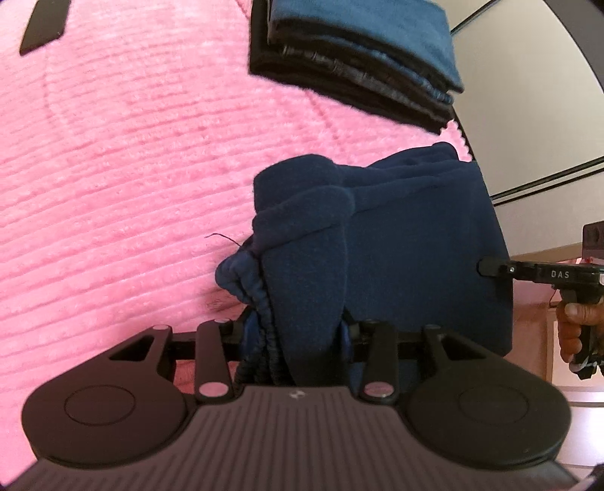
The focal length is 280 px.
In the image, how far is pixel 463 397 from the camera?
0.05 m

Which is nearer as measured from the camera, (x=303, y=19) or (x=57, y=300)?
(x=57, y=300)

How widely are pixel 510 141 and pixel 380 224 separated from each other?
1212mm

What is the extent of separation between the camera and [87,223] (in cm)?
21.2

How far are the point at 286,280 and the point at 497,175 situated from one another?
1.34 m

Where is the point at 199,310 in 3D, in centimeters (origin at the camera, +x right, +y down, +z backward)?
(-8.8, 5.9, -24.4)

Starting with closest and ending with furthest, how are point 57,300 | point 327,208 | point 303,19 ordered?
point 327,208
point 57,300
point 303,19

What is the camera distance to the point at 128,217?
230 mm

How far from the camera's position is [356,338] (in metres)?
0.10

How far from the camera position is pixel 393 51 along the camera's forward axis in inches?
11.28

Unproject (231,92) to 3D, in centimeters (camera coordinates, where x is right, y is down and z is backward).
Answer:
(-7.5, -17.5, -28.8)

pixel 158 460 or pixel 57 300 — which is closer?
pixel 158 460

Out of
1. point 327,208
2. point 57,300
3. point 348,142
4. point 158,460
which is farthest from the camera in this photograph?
point 348,142

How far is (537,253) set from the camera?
0.95 meters

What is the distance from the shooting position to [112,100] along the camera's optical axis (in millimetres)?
232

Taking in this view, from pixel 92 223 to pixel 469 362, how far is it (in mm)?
285

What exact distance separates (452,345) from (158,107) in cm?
31.9

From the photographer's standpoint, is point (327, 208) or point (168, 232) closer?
point (327, 208)

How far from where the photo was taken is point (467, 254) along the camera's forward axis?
23.1 cm

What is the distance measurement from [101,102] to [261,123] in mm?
189

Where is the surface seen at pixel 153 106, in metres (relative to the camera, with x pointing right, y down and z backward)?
(-0.154, -0.148, -0.250)

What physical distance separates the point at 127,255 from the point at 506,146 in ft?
4.48

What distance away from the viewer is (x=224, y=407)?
2.21 inches
